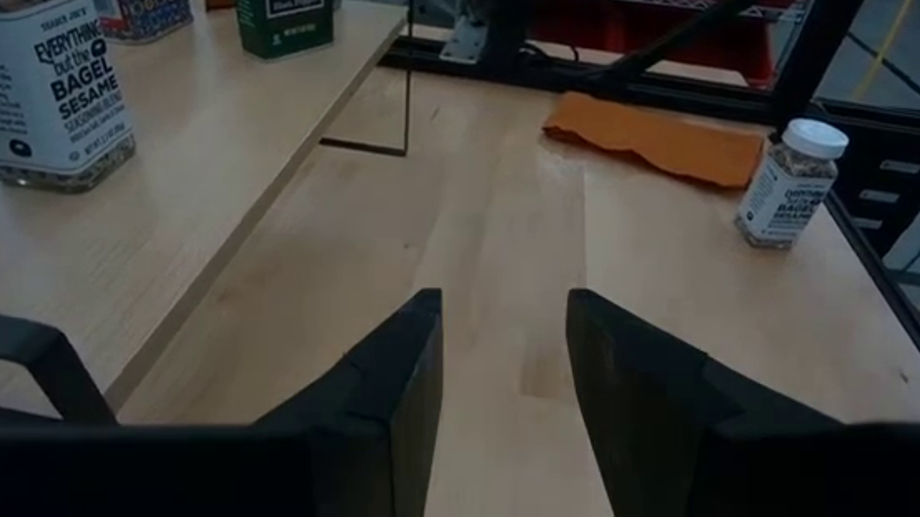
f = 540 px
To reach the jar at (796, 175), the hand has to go right.
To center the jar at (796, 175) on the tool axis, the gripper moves 26.6 cm to the right and 5.7 cm down.
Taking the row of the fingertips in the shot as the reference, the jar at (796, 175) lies above it.
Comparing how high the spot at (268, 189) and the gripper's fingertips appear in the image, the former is higher.
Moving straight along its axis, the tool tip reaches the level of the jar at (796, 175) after 33.0 cm.
